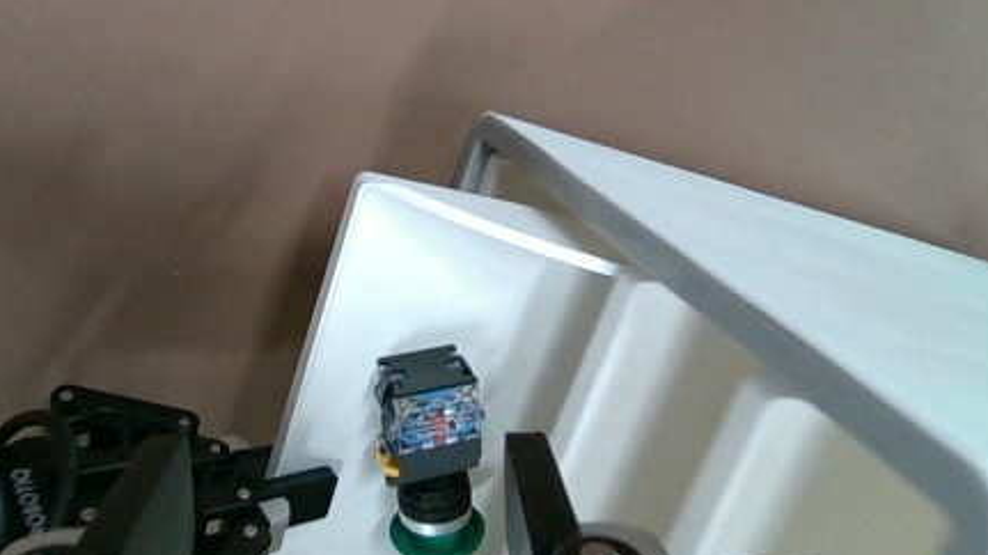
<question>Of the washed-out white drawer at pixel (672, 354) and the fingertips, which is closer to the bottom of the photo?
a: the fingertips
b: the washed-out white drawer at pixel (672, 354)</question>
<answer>a</answer>
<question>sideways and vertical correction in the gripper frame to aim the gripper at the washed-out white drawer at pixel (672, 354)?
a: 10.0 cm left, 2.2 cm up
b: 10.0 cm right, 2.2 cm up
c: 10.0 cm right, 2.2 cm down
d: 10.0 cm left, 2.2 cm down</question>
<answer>c</answer>
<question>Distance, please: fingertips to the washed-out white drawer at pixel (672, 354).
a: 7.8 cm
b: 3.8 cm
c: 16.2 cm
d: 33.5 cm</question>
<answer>c</answer>
